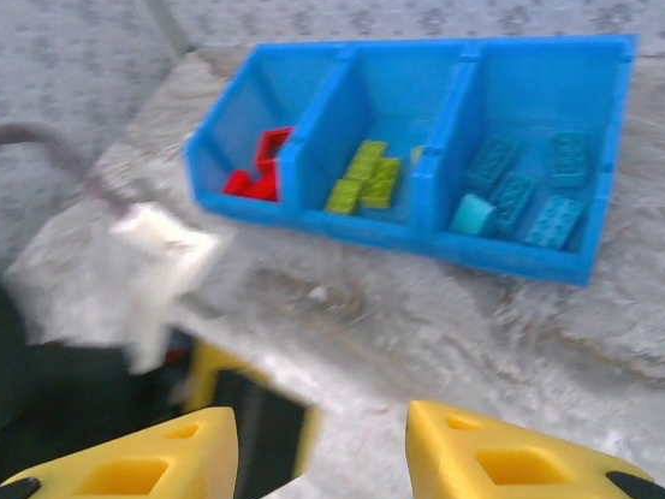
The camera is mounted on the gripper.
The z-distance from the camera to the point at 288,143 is 51.5 cm.
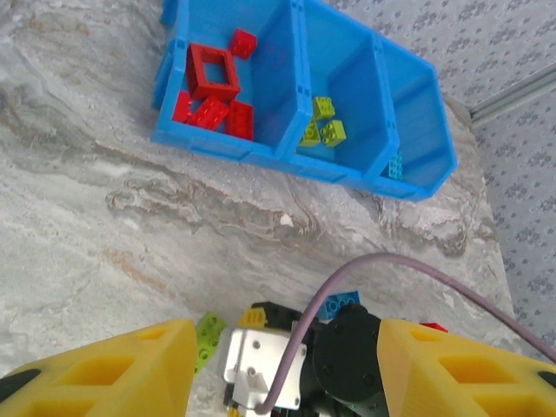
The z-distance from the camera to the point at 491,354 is 6.8 cm.
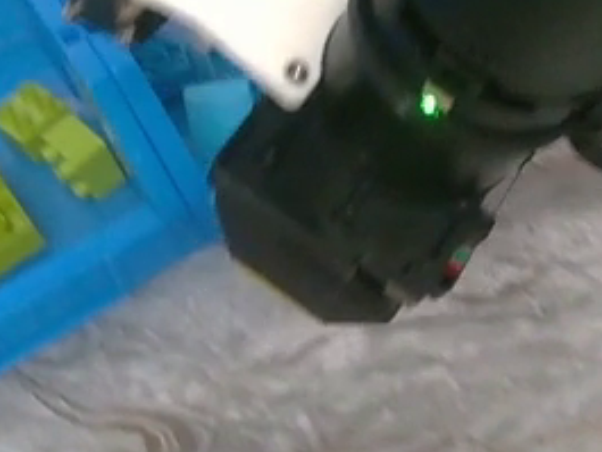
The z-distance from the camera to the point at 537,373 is 37.7 cm.
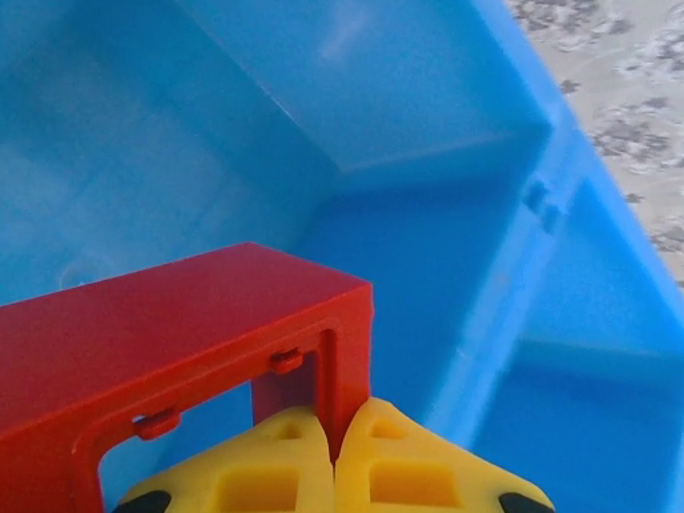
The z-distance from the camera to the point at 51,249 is 17.6 cm.
